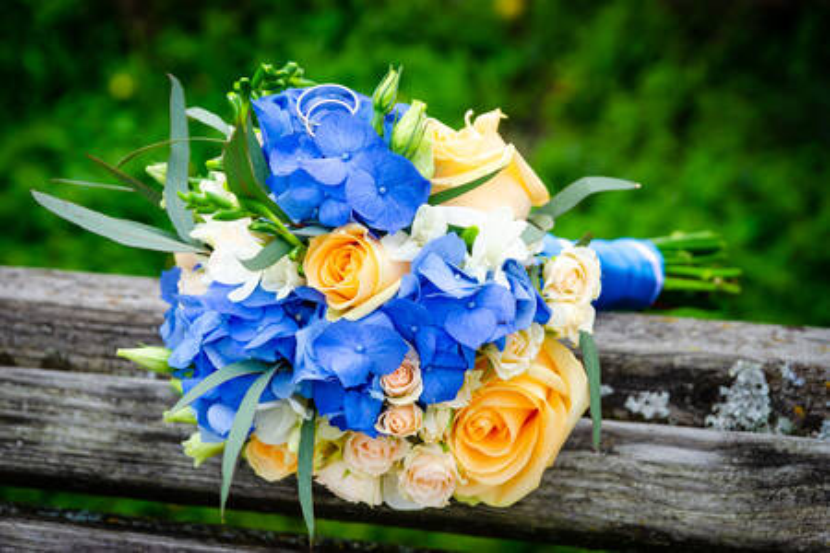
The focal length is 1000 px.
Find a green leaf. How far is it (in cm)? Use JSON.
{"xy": [115, 227], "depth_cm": 38.7}
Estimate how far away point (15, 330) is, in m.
0.510
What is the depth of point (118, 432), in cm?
47.0
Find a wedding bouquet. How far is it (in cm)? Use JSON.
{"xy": [366, 295], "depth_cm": 36.1}
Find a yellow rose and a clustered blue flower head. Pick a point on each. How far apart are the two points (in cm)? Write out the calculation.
Yellow rose: at (519, 426), depth ≈ 38.9 cm
Clustered blue flower head: at (336, 161), depth ≈ 35.8 cm
Difference in the image plane ≈ 12.2 cm
Depth difference = 38.9 - 35.8 = 3.1 cm
Total distance = √(difference in the image plane² + depth difference²) = √(12.2² + 3.1²) = 12.6 cm
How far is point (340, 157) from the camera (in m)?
0.361
